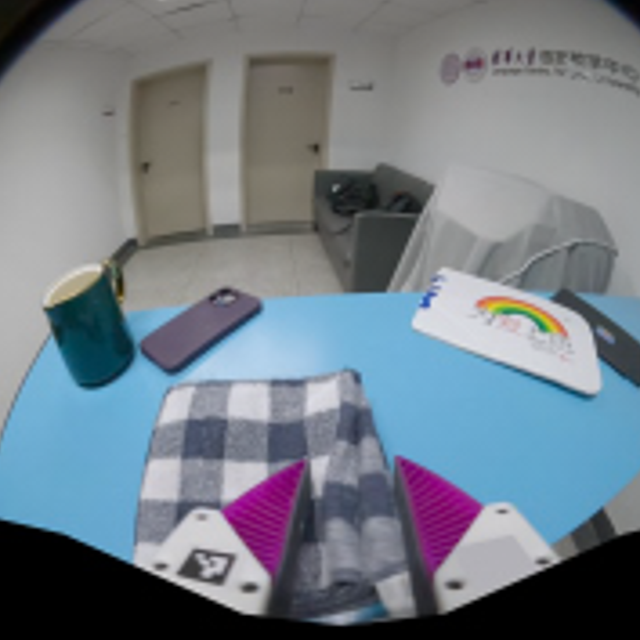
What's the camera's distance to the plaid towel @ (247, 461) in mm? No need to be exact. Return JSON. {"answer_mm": 206}
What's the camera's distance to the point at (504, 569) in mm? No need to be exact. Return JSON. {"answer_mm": 53}
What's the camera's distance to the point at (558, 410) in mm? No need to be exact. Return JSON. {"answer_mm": 284}
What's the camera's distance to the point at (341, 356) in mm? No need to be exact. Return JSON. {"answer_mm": 364}
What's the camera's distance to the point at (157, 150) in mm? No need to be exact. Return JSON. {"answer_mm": 2930}
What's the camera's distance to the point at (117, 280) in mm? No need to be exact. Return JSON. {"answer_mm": 377}
